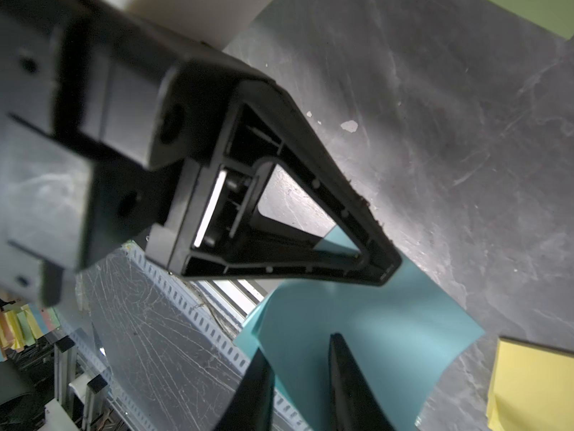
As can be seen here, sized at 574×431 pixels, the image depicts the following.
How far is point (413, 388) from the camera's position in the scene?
0.099 meters

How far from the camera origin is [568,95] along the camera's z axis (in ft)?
0.428

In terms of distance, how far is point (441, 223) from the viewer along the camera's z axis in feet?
0.588

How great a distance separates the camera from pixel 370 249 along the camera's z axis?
93 millimetres

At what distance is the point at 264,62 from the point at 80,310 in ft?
2.038

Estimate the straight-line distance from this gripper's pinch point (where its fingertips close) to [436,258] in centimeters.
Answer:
14.7

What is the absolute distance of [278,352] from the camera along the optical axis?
3.28 inches

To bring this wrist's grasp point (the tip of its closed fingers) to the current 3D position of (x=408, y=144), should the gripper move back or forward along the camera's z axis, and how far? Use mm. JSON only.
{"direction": "forward", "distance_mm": 78}

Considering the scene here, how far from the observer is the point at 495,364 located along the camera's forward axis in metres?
0.188

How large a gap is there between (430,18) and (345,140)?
0.289 feet

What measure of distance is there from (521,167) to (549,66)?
54 mm

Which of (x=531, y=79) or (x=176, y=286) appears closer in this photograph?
(x=531, y=79)

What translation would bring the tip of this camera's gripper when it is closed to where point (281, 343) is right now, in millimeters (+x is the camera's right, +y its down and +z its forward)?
(-6, -7, -10)

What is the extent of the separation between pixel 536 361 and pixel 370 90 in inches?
8.77

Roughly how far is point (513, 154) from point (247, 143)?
6.92 inches

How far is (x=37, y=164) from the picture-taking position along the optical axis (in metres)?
0.045

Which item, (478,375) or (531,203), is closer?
(531,203)

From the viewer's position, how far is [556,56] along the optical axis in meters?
0.128

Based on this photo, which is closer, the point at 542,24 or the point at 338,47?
the point at 542,24

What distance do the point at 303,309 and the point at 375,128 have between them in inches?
5.62

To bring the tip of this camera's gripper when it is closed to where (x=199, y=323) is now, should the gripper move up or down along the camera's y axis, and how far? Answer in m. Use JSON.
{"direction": "down", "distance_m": 0.096}

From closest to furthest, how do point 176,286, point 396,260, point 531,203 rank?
point 396,260 < point 531,203 < point 176,286

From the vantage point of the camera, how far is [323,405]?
0.268ft

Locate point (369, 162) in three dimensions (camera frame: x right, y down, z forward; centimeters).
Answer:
(6.6, -4.0, 19.0)

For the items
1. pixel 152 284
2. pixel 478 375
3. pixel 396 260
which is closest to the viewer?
pixel 396 260

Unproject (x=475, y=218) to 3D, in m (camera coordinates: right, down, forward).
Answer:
(0.135, 0.002, 0.168)

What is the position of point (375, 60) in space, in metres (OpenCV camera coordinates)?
(0.064, -0.104, 0.169)
